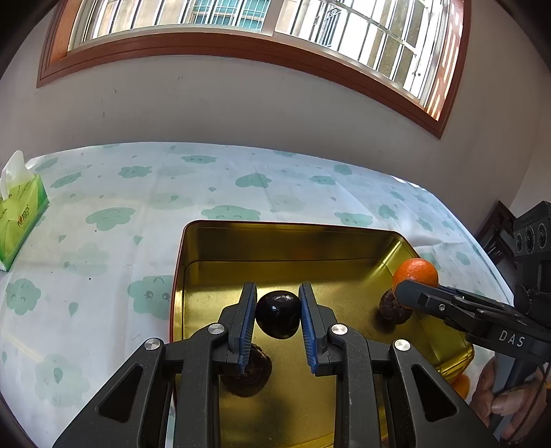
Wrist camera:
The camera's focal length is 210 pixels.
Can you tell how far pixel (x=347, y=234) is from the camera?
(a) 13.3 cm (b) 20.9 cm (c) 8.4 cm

(b) 20.9 cm

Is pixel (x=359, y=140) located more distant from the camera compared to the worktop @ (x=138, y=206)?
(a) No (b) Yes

(b) Yes

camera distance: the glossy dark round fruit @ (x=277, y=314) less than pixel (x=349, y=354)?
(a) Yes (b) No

(b) No

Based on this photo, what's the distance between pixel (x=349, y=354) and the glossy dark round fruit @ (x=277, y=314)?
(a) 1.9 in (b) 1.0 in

(a) 1.9 in

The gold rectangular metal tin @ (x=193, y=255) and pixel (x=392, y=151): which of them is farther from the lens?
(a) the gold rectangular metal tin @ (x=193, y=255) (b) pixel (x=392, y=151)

(b) pixel (x=392, y=151)

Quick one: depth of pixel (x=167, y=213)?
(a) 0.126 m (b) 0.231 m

(b) 0.231 m

